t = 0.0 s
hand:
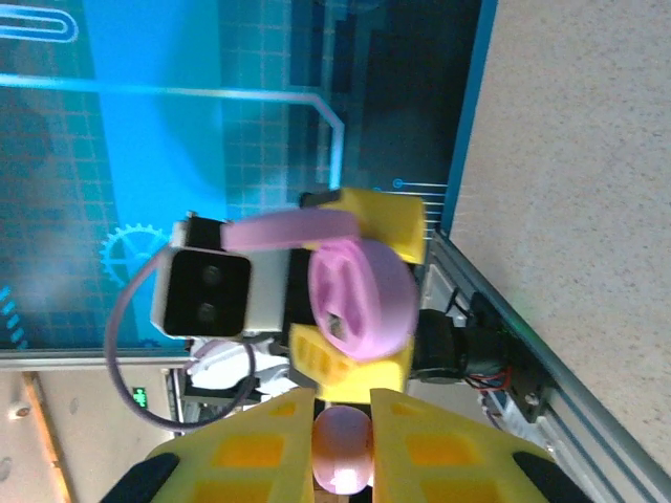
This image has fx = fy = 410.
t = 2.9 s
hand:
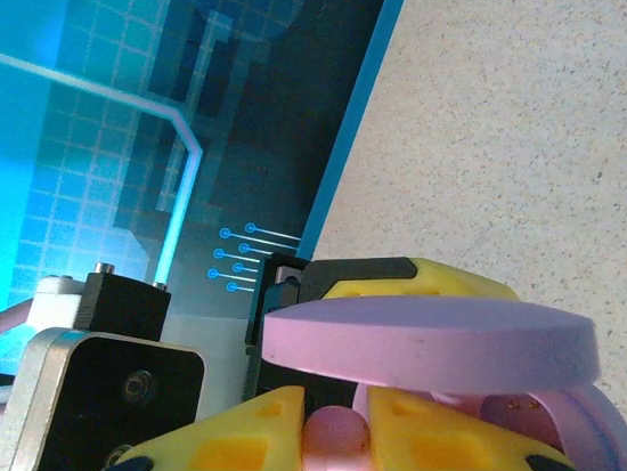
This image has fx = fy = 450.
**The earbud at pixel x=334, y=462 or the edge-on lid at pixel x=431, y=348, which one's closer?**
edge-on lid

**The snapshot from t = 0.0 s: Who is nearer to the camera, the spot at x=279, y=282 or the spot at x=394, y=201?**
spot at x=394, y=201

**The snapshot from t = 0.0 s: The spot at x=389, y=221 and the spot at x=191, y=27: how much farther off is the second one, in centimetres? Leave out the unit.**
47.3

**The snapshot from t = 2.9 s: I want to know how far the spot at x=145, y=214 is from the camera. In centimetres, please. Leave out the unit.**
68.5

